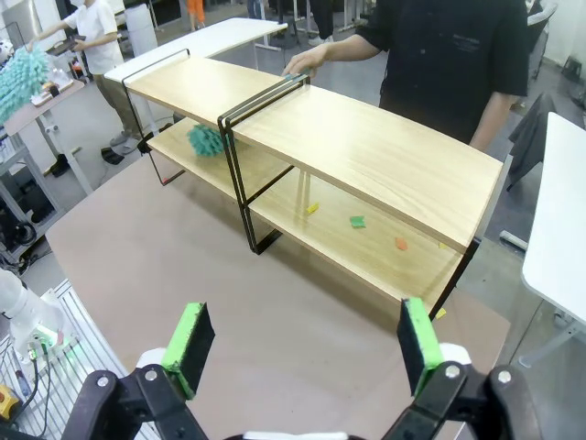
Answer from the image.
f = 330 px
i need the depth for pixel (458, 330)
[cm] 59.6 centimeters from the camera.
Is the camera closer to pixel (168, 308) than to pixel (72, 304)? Yep.
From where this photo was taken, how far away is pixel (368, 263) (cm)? Close to 54.5 centimeters.
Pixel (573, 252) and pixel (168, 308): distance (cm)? Looks like 105.0 centimeters.
